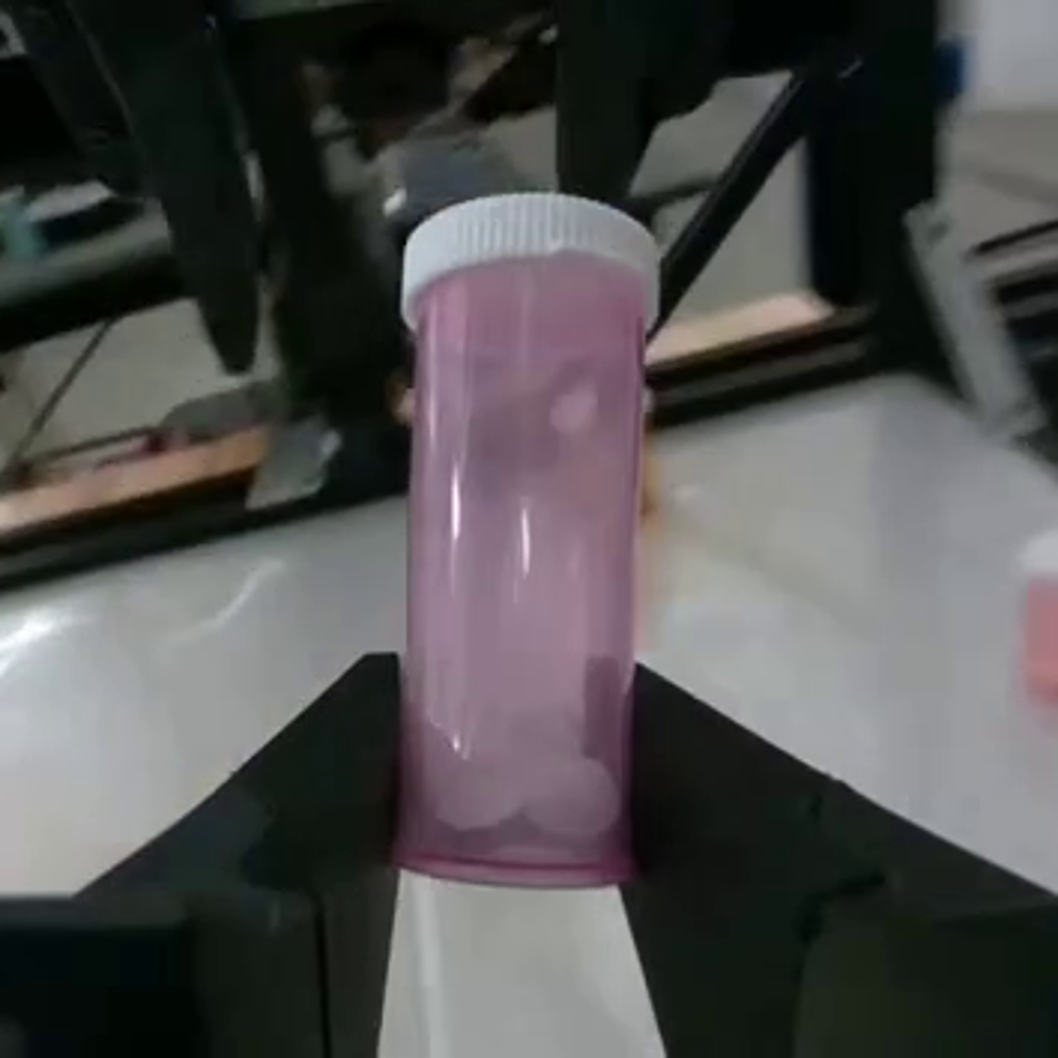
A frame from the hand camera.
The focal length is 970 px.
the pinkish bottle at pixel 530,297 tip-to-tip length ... 64 mm
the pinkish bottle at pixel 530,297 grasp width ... 21 mm
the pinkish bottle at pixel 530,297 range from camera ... 92 mm
